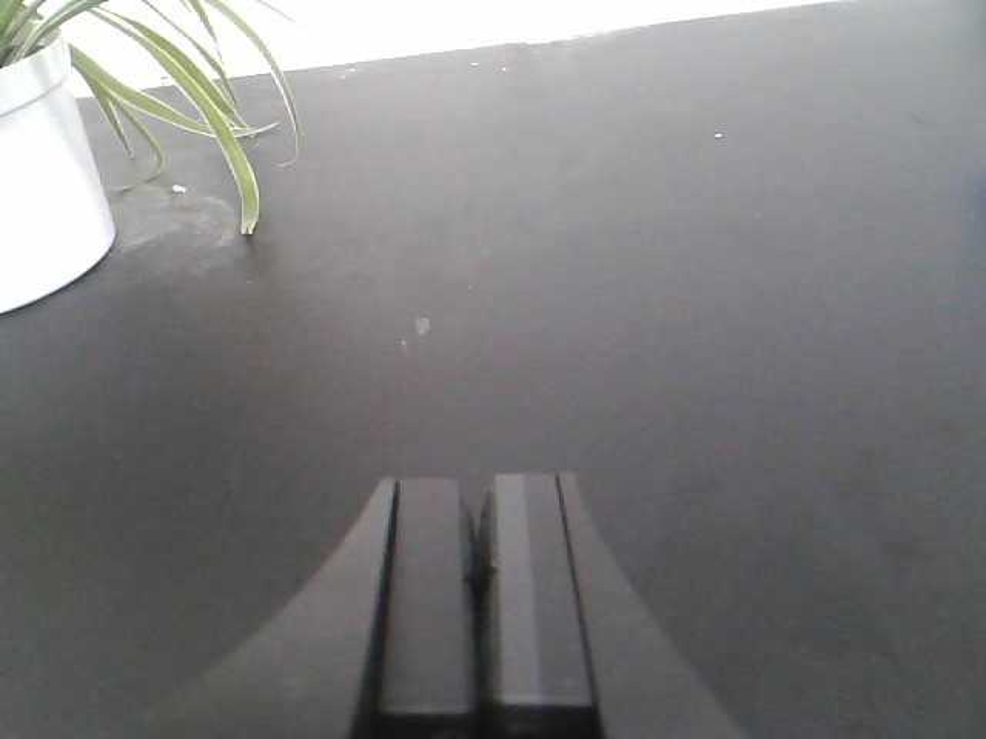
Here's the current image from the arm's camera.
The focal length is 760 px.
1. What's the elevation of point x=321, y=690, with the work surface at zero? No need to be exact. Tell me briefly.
Relative to the work surface, the height of point x=321, y=690 is 16 cm.
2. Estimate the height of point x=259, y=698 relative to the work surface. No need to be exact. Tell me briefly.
Point x=259, y=698 is 16 cm above the work surface.
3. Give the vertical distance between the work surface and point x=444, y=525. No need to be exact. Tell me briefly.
Measured up from the work surface, point x=444, y=525 is at 14 cm.
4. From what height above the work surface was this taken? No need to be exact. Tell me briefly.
The camera is 22 cm above the work surface.
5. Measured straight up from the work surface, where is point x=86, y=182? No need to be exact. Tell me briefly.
Relative to the work surface, the height of point x=86, y=182 is 4 cm.
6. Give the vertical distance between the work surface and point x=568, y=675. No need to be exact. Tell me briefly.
Point x=568, y=675 is 15 cm above the work surface.
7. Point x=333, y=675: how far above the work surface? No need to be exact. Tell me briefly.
Relative to the work surface, the height of point x=333, y=675 is 15 cm.
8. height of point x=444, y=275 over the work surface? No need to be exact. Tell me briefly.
Measured up from the work surface, point x=444, y=275 is at 0 cm.
